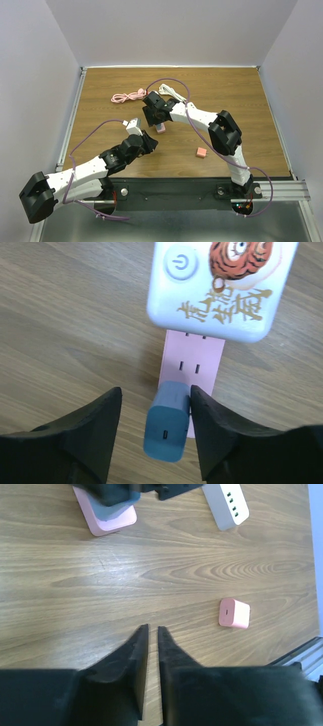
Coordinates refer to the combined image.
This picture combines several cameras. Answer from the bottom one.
nearest to cam (the surface at (182, 652)|the pink block seen at (234, 613))	the surface at (182, 652)
far object the surface at (226, 557) vs the surface at (273, 577)	the surface at (273, 577)
range to the surface at (18, 559)	7.3 in
further back: the surface at (181, 565) or the surface at (300, 667)	the surface at (300, 667)
distance from camera to the surface at (313, 637)	23.3 in
the pink block seen at (234, 613)–the surface at (313, 637) distance	16.2 in
